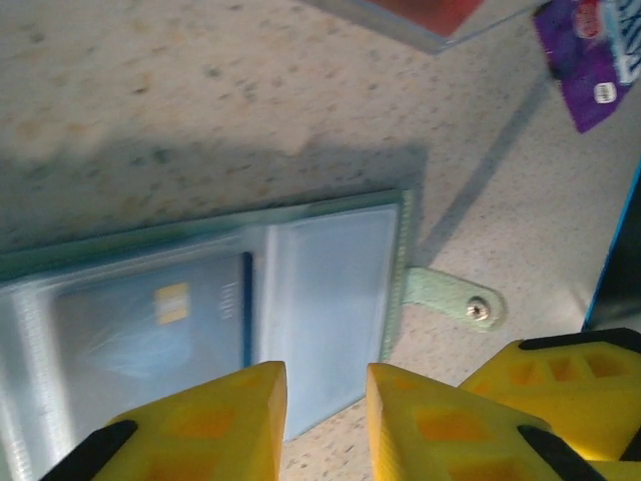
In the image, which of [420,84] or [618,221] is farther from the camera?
[618,221]

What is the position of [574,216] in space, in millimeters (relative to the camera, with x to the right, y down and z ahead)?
(238, -22, 361)

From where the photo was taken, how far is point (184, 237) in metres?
0.109

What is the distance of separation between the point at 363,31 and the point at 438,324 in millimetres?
172

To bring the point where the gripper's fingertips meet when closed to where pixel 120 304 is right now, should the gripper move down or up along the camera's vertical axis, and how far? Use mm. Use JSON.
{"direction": "up", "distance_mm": 18}

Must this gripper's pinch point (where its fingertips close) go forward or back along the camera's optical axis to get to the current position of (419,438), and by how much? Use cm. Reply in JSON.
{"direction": "back", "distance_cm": 3.3}

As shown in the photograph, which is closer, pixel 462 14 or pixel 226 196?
pixel 226 196

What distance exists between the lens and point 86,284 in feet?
0.300

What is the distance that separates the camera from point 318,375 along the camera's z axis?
0.160 meters

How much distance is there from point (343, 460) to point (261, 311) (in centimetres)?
13.0

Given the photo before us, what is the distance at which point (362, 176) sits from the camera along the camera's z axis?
0.154 m

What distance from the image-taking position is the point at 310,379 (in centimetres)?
15.7

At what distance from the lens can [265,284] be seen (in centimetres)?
12.7

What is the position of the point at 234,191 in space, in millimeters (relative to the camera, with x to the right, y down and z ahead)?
(-26, -15, 119)

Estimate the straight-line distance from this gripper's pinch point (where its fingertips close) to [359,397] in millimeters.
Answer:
103

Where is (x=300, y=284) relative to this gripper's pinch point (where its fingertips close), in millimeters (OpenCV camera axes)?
(-8, -19, 45)

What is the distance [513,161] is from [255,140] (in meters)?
0.186

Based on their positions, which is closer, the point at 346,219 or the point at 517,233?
the point at 346,219

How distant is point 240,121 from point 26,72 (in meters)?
0.050

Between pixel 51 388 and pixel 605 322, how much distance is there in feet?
2.300

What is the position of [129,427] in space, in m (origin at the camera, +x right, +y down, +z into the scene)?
(-0.031, 0.030, 0.062)

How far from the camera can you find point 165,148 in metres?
0.101

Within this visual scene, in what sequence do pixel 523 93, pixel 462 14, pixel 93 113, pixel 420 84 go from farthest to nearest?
pixel 523 93, pixel 420 84, pixel 462 14, pixel 93 113

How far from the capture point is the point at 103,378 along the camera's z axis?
0.327 feet

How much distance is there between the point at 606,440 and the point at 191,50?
6.26 inches

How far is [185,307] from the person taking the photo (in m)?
0.110

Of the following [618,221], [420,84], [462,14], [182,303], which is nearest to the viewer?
[182,303]
